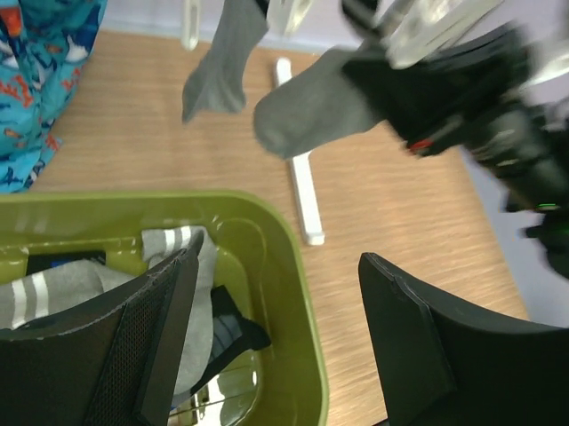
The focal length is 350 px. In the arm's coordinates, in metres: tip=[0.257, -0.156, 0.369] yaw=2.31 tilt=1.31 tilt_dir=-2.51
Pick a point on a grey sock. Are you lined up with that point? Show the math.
Grey sock: at (316, 108)
Where the gripper would land if lowered straight down: (175, 331)
Offset right in the picture ≈ 0.075 m
Offset up in the picture ≈ 0.178 m
Picture right, in the arm's axes = (cos(yaw), sin(yaw)) = (cos(2.31), sin(2.31)) = (-0.674, 0.739)
Picture up, in the arm's axes = (-sin(yaw), cos(yaw)) = (-0.739, -0.674)
Move = offset right × picture right + offset up × picture up = 0.075 × (-0.674, 0.739) + 0.178 × (-0.739, -0.674) = (-0.182, -0.065) m
Goal = tip + move = (0.257, -0.156) + (-0.182, -0.065) = (0.075, -0.221) m
Length of the move = √((-0.182)² + (-0.065)²) = 0.193 m
Lined up (within 0.02 m)? 0.193 ≥ 0.02, so no
